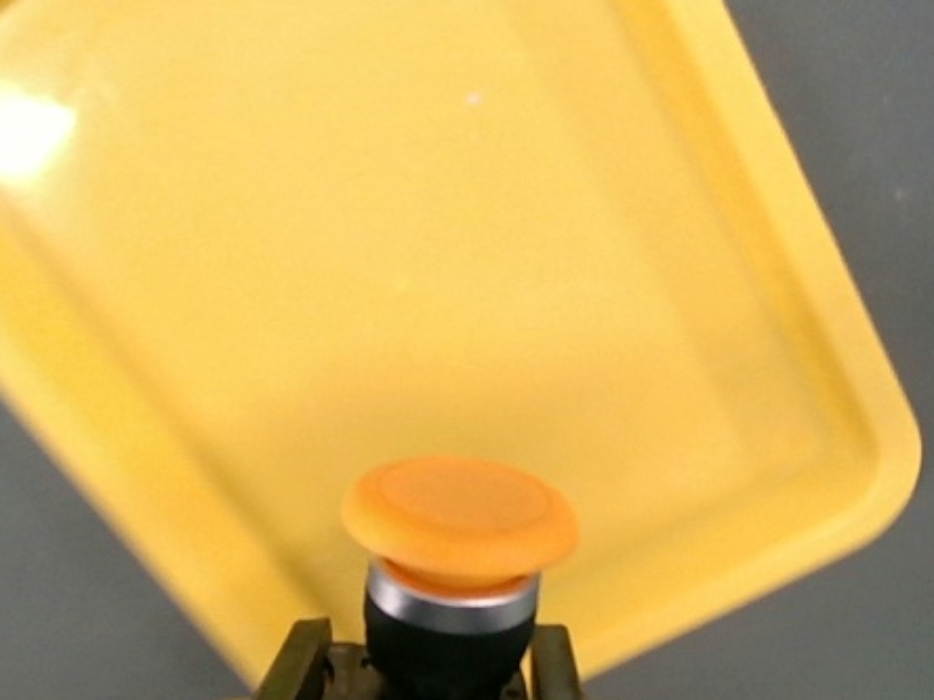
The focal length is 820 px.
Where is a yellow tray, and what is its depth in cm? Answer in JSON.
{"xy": [289, 188], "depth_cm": 28.2}
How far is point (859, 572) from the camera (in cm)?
33.6
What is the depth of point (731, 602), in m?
0.304
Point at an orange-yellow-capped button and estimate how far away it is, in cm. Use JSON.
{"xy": [468, 524], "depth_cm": 12.9}
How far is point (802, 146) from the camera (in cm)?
27.8
